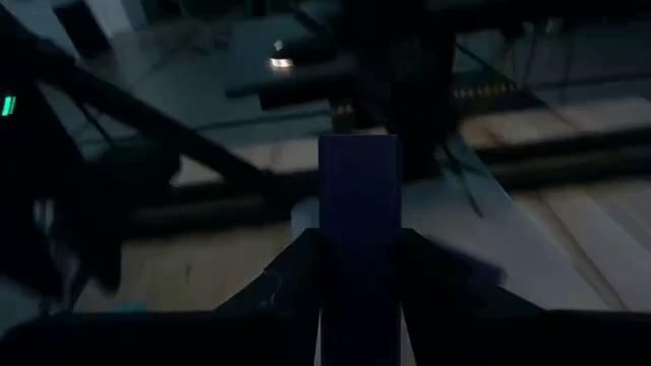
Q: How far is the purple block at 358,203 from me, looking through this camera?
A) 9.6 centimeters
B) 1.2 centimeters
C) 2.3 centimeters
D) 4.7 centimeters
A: A
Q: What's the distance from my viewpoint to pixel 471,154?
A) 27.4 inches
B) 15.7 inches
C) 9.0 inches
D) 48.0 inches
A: B
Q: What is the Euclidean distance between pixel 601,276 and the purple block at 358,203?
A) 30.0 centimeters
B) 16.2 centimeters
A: A
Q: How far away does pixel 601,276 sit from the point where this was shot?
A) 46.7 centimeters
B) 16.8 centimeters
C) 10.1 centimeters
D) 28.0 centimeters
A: D
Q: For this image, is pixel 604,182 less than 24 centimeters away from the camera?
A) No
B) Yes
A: A
